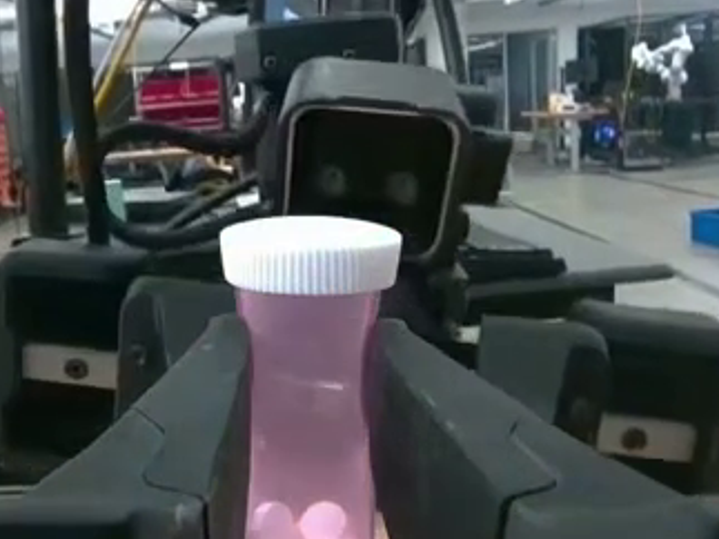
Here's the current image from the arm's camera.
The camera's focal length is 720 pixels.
### From this vantage point, how far off is the spot at (34, 310), in cm? Digits only.
17.7

### Along the viewing direction, how far away is the cap seen at (312, 259), in cm? Digits only.
9.4

### Depth of the spot at (314, 83) from the viewer, in cm? Digits only.
18.2

### Depth reading at the spot at (170, 315), in cm? Digits only.
16.1

### what's the real distance the spot at (34, 310) to the cap seen at (312, 259)
In cm, please. Digits only.
11.4

### If you measured straight from the spot at (686, 12) to the spot at (651, 21) with a ruler, what would you get, in cm? Digits only.
25.0

